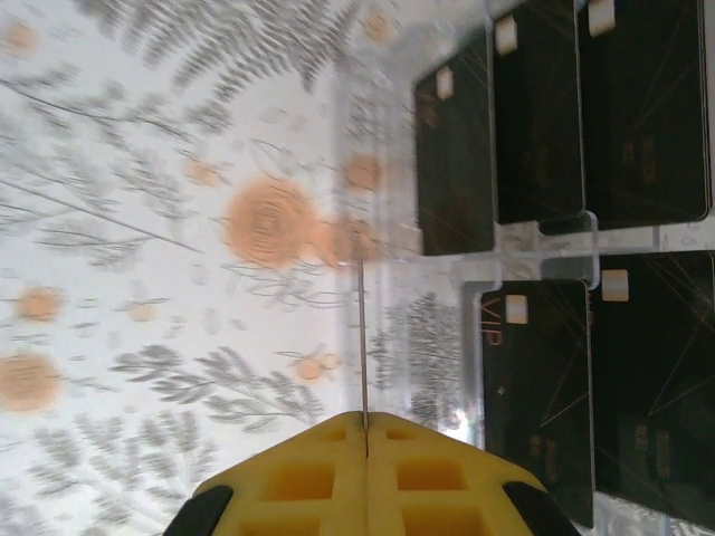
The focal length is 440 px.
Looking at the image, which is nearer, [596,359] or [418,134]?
[596,359]

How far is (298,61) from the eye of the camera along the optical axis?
230 mm

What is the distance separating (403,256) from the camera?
234 mm

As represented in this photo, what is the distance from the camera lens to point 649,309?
0.469ft

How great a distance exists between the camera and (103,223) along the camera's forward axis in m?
0.217

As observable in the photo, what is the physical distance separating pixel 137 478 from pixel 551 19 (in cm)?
27.3

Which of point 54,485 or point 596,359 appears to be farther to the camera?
point 54,485

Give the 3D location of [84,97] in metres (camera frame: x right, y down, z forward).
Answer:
(-0.139, -0.086, 0.217)

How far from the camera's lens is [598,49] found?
15.3 centimetres

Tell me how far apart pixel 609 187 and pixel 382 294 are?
0.119 meters

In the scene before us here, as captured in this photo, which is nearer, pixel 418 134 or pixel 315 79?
pixel 418 134

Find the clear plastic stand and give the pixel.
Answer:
[447, 268]

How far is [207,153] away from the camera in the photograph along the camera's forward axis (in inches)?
8.81

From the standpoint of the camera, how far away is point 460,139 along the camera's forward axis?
0.176 meters

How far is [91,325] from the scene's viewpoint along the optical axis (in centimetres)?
21.5

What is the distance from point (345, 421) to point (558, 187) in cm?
11.6

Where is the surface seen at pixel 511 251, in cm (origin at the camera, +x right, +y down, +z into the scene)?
(5.8, -0.6, 16.9)

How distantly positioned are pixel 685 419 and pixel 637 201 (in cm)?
7.1
